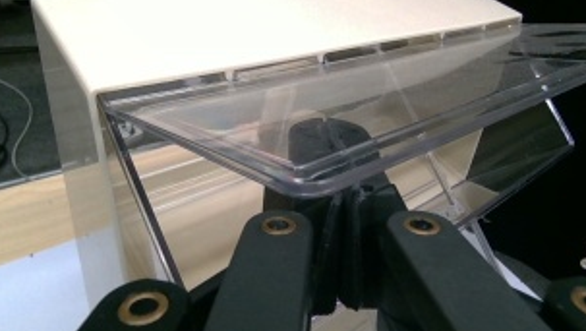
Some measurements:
Q: Taking point x=327, y=138 as the closer one, how much farther is point x=318, y=41? [inches]
A: Approximately 3.3 in
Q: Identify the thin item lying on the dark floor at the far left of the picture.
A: It is a thin, light-coloured cable.
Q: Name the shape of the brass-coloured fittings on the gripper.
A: Round, like rings
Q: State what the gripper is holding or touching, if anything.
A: The gripper appears to be touching the clear plastic lid of the bin.
Q: What's the range from the camera to point x=153, y=35? [inches]
A: Approximately 5.9 in
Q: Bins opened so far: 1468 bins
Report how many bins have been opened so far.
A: 1468 bins
Q: camera to point x=76, y=14 distance pls
[inches]
A: Approximately 5.8 in
